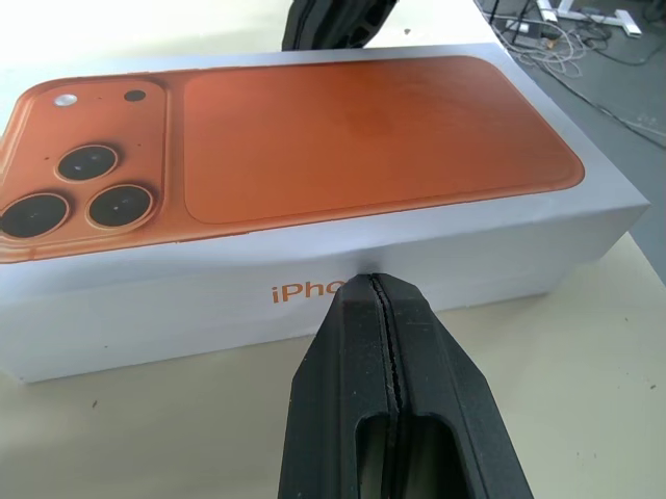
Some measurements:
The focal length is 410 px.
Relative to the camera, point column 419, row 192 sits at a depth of 10.2 cm.
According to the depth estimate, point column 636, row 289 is 15.3 cm from the camera.
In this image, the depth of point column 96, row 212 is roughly 9.5 cm.
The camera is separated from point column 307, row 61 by 14.7 cm.
